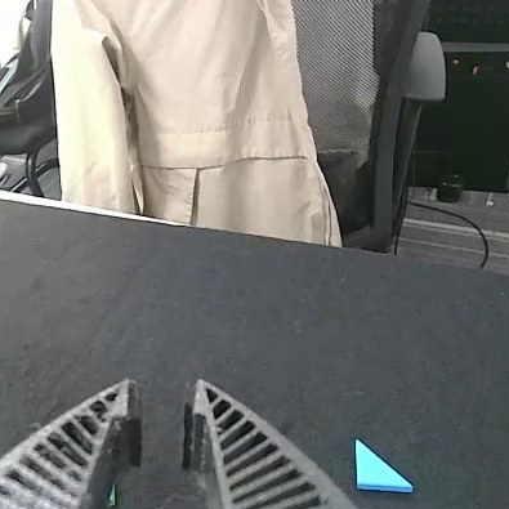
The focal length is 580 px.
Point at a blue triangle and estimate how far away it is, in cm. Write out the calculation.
Position in the image: (378, 470)
Edges: (363, 490), (386, 463)
Span in pixels = sqrt((386 - 363)^2 + (490 - 463)^2) = 35 px
Real span: about 2.5 cm
Depth = focal length * real span / span in pixels = 580 * 2.5 / 35 = 41.4 cm
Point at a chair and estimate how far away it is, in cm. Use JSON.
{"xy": [358, 105], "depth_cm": 72.8}
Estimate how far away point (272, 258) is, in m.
0.558
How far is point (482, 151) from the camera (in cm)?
129.8
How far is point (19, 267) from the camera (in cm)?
62.9
